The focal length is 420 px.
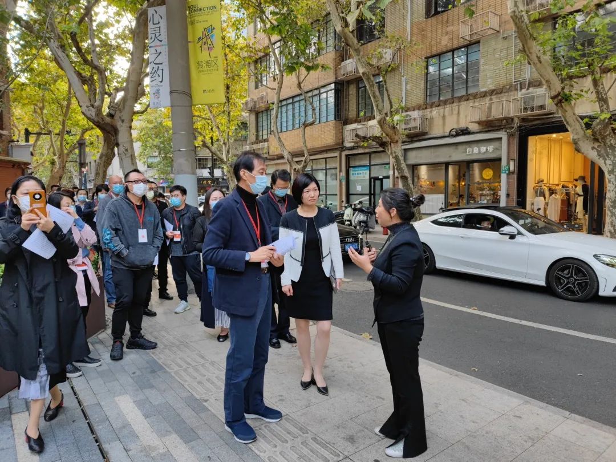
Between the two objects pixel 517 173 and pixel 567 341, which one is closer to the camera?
pixel 567 341

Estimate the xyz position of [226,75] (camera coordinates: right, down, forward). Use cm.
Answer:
(-360, -691, 1862)

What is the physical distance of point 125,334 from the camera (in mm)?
5355

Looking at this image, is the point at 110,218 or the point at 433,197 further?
the point at 433,197

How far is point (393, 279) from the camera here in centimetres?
268

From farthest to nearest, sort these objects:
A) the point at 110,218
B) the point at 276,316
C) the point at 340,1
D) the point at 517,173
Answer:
1. the point at 517,173
2. the point at 340,1
3. the point at 276,316
4. the point at 110,218

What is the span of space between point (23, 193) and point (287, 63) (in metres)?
10.3

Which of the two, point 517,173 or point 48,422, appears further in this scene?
point 517,173

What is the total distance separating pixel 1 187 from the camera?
14.2m

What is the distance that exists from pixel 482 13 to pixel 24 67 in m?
15.2

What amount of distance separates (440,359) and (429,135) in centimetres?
1533

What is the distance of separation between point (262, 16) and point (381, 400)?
12987 millimetres

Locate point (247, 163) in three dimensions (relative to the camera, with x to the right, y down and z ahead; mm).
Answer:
(-431, -479, 2980)

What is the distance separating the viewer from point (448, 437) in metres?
3.04

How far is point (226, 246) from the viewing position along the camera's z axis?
2.97 m

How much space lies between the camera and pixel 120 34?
42.6ft

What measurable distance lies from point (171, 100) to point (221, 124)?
60.9 feet

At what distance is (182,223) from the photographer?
6285mm

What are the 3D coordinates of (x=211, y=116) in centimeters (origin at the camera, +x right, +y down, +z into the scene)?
(-463, -551, 2014)

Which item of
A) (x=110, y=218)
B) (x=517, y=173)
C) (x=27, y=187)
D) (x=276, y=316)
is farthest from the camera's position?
(x=517, y=173)

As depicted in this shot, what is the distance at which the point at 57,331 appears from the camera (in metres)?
3.05

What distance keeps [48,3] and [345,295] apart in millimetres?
7506

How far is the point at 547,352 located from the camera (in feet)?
16.0
